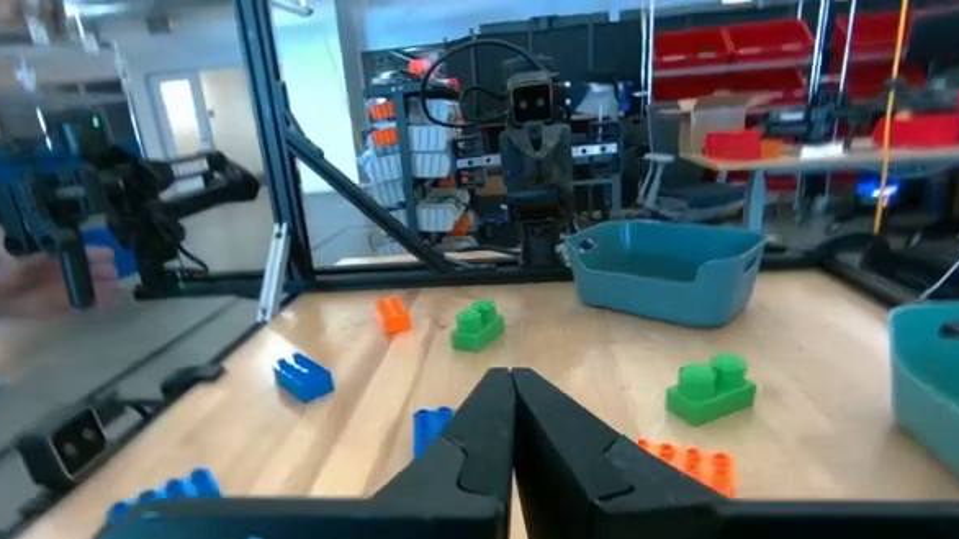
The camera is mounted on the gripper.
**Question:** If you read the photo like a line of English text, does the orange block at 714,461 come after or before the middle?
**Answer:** after

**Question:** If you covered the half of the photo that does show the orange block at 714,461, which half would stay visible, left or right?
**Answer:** left

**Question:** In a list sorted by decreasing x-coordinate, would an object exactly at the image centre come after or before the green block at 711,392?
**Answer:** after

